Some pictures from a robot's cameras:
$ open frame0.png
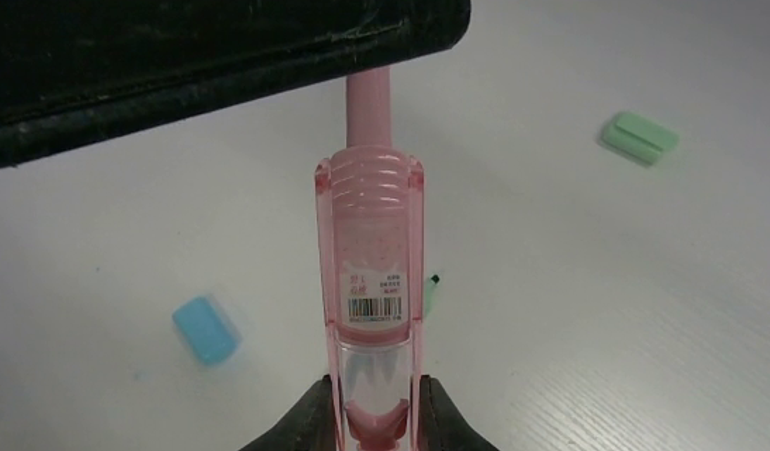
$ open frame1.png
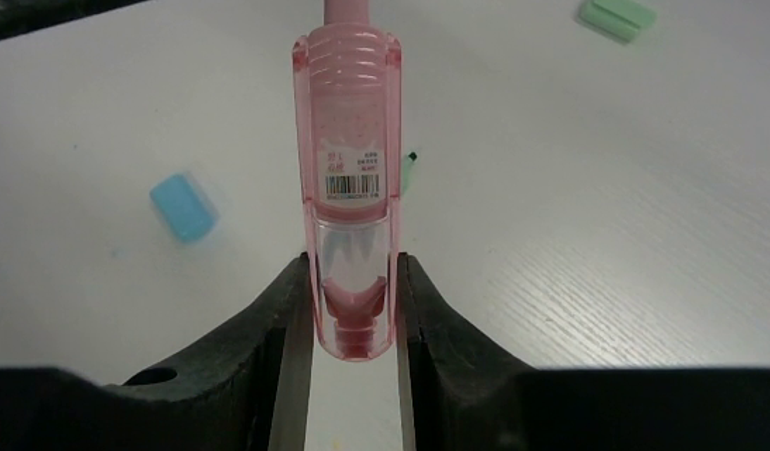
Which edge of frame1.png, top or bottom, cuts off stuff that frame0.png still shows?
Top

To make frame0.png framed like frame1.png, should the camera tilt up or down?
Down

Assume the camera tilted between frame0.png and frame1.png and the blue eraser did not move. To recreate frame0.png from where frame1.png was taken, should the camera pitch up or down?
Up

